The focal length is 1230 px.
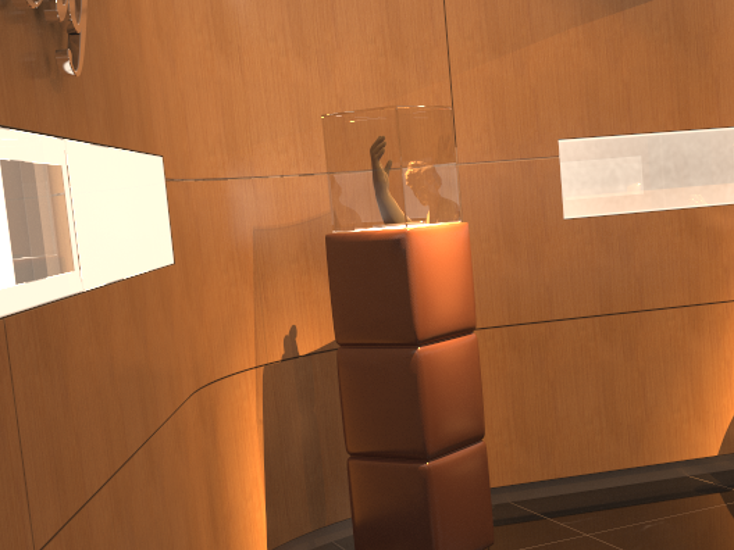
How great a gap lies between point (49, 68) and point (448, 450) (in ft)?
8.65

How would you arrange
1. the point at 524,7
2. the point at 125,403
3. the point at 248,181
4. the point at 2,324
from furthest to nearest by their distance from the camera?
the point at 524,7, the point at 248,181, the point at 125,403, the point at 2,324

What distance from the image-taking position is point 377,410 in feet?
17.2

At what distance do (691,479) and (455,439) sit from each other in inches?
72.1

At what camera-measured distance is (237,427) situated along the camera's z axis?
5.34 meters

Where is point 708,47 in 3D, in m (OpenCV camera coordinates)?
(1.78, -1.18, 6.38)

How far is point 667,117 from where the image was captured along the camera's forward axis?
20.8 ft

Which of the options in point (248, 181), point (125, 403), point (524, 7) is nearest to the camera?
point (125, 403)

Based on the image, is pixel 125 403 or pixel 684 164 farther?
pixel 684 164

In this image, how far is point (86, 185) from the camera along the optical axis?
352 cm

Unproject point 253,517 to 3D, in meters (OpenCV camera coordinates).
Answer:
(-0.50, 1.07, 5.42)

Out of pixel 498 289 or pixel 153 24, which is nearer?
pixel 153 24

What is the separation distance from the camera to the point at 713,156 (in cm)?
641

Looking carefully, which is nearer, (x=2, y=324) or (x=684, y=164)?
(x=2, y=324)

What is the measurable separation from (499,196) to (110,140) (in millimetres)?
2765

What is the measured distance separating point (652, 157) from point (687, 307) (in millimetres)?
813

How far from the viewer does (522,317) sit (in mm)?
6266

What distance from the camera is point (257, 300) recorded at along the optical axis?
5.55 m

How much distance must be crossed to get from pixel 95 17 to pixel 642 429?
3782mm

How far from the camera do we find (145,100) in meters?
4.51

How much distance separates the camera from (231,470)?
526 cm

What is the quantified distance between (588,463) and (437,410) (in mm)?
1542

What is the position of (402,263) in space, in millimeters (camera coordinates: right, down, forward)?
(147, -47, 5084)
